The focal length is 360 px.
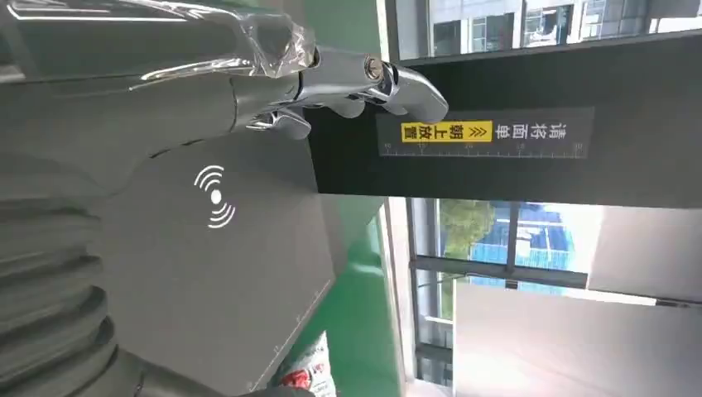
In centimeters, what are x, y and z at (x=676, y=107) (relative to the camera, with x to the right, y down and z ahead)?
(24.0, -7.0, 26.3)

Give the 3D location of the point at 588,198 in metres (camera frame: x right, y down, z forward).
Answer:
(0.206, -0.002, 0.314)

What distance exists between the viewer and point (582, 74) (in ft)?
0.919

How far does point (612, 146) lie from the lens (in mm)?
290

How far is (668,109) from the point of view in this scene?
0.265 meters

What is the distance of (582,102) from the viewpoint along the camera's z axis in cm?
28.7

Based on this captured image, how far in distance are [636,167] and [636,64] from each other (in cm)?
8.1

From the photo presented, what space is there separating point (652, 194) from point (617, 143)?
52mm

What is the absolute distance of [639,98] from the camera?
27.0cm

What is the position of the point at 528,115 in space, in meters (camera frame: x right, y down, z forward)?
(0.149, -0.074, 0.308)

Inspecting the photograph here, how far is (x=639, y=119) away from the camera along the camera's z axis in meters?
0.275

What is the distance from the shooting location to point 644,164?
11.22 inches

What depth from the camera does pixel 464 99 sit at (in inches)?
12.77

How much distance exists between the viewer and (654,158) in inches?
11.04

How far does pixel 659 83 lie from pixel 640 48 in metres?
0.030
